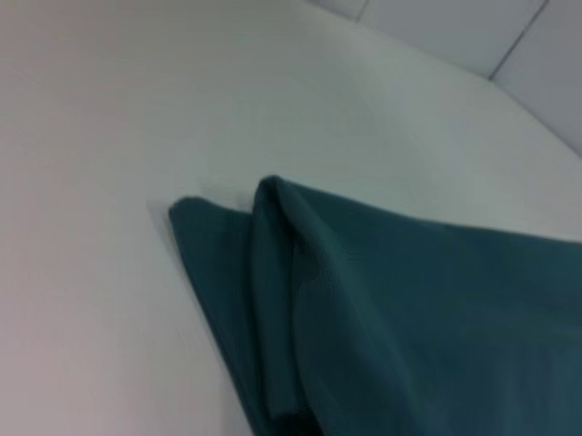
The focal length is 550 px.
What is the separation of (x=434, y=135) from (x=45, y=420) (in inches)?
23.30

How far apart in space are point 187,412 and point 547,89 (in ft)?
3.656

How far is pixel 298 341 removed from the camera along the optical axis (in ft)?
0.910

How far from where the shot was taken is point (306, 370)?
266 millimetres

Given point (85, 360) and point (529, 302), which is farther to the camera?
point (529, 302)

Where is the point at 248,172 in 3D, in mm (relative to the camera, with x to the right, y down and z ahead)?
(-26, -36, 397)

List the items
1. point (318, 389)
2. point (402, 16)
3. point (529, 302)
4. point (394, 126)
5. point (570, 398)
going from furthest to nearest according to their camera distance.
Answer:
point (402, 16), point (394, 126), point (529, 302), point (570, 398), point (318, 389)

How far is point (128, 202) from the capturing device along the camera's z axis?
308mm

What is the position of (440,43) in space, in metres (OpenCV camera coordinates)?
(0.313, -0.361, 1.126)

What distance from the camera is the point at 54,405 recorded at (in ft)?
0.653

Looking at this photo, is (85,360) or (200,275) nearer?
(85,360)

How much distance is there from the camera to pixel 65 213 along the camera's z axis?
0.913 feet

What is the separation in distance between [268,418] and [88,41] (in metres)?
0.339

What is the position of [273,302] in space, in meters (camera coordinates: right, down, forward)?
(-0.006, 0.043, 0.291)

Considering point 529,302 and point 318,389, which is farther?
point 529,302

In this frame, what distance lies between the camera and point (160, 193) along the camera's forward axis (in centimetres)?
32.8

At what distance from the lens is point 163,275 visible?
0.904 ft

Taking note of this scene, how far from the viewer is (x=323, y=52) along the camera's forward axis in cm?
75.8

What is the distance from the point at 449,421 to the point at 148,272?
0.557 ft

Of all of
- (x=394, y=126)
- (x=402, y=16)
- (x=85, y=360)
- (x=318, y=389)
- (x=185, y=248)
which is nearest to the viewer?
(x=85, y=360)

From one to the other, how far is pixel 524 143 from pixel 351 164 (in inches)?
20.85

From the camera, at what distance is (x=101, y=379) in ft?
0.708

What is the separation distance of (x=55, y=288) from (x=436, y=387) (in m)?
0.200
